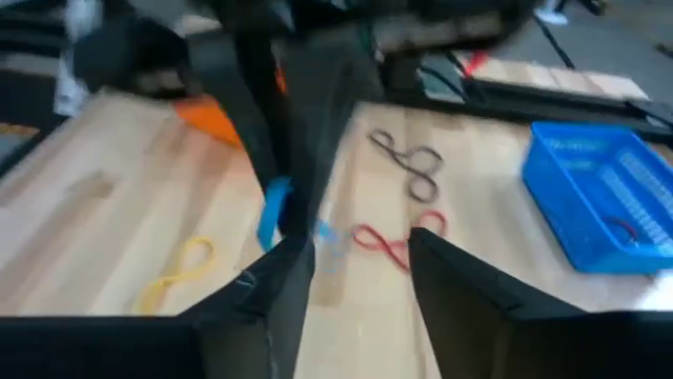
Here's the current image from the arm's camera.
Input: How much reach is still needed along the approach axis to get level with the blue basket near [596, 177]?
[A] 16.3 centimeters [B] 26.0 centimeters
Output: B
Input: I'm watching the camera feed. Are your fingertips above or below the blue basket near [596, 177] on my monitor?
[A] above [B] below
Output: B
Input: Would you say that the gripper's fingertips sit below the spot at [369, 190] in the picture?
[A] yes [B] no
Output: A
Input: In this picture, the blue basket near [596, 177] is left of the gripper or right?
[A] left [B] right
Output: B
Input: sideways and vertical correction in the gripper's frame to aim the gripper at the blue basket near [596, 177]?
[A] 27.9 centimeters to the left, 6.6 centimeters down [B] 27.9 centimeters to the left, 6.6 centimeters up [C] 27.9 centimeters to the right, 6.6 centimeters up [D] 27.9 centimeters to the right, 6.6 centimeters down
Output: D
